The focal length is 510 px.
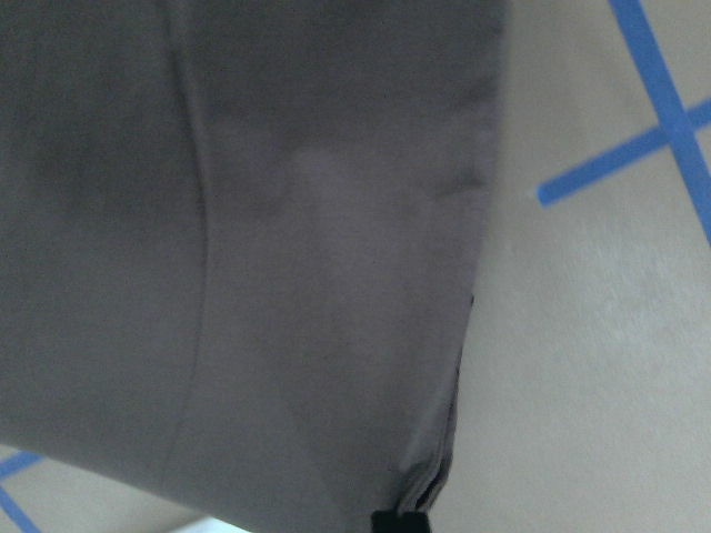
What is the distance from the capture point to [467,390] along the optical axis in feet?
0.792

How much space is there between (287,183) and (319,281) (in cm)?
4.5

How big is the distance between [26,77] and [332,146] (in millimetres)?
137

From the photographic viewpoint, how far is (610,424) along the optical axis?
0.788ft

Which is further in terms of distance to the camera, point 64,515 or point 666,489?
point 64,515

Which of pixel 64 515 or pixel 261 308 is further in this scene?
pixel 64 515

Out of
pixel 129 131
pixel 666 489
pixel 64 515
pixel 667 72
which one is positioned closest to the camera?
pixel 667 72

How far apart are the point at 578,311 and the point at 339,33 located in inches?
6.16

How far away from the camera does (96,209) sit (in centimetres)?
23.0

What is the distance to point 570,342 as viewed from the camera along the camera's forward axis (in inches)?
9.12

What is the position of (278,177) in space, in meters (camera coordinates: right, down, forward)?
(-0.033, -0.037, 0.218)

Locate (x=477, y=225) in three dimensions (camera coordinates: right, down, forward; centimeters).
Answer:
(5.1, -1.7, 22.0)

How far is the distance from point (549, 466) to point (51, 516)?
26.7 centimetres

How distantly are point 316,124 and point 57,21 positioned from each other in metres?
0.118

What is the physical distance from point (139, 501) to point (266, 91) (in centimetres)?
22.0

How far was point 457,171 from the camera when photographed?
21.5cm

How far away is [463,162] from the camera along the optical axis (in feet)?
0.703

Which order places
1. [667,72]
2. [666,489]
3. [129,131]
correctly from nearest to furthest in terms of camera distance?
1. [667,72]
2. [129,131]
3. [666,489]

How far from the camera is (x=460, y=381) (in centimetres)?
24.0

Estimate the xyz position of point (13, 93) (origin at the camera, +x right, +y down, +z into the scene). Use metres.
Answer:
(-0.149, -0.074, 0.222)

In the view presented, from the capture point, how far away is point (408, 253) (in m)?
0.222

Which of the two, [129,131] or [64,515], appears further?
[64,515]

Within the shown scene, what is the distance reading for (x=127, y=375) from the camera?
0.797 ft
